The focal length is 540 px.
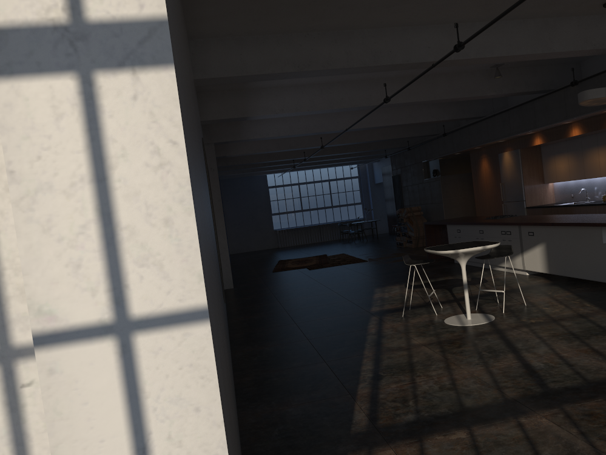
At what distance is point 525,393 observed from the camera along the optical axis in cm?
410

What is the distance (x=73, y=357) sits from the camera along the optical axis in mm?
1288

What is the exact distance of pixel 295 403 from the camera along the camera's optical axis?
15.0 ft

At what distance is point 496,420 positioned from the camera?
369 centimetres

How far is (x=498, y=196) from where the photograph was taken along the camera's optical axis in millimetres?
13871

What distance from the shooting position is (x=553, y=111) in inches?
413

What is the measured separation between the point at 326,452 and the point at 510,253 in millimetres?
4454

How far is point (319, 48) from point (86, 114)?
6.35 metres

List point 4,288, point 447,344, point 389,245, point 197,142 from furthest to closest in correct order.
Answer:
point 389,245
point 447,344
point 197,142
point 4,288

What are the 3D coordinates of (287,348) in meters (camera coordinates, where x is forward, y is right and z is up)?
(6.47, -0.18, -1.47)

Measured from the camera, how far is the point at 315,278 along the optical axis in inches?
501

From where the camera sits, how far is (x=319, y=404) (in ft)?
14.7

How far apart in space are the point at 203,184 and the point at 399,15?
189 inches

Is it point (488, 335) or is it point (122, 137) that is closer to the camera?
point (122, 137)

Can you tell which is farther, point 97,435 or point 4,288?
point 4,288

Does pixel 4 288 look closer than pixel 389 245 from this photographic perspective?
Yes

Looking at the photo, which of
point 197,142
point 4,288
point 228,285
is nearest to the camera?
point 4,288

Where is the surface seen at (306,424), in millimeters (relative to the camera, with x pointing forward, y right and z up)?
(4105, 30, -1512)

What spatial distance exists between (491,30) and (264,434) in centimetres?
639

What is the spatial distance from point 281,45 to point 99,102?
623 centimetres

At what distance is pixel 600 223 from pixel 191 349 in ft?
23.6

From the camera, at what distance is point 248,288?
12.6 meters

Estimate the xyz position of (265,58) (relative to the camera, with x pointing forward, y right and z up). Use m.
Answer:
(7.12, -0.48, 2.22)
